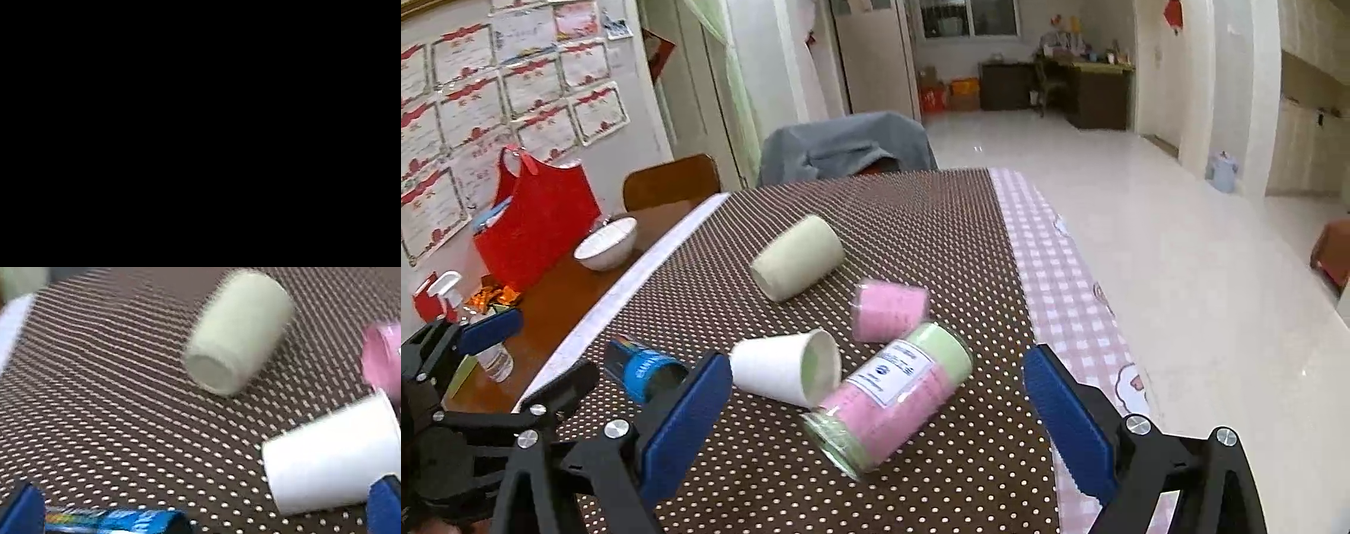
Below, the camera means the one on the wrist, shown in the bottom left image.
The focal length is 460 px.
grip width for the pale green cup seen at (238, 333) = 7.6 cm.
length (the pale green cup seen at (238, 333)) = 12.2 cm.
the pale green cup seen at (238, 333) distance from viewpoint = 39.4 cm.
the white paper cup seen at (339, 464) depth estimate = 26.5 cm.
